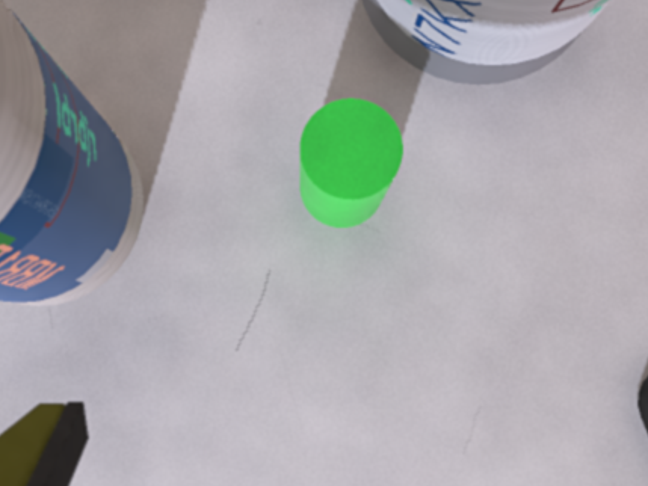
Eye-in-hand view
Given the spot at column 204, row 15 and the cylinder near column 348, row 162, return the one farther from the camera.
Between the spot at column 204, row 15 and the cylinder near column 348, row 162, the more distant from the lens is the spot at column 204, row 15.
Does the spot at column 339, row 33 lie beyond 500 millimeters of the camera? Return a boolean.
False
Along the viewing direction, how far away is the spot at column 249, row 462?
The z-distance from the camera to the spot at column 249, row 462 is 202 millimeters.
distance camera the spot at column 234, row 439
From the viewpoint of this photo, the spot at column 234, row 439 is 202 millimeters away.
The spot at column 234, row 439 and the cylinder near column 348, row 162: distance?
In the real scene, the spot at column 234, row 439 and the cylinder near column 348, row 162 are separated by 81 millimeters, point to point.
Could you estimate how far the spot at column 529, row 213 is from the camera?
In camera coordinates, the spot at column 529, row 213 has a depth of 213 millimeters.
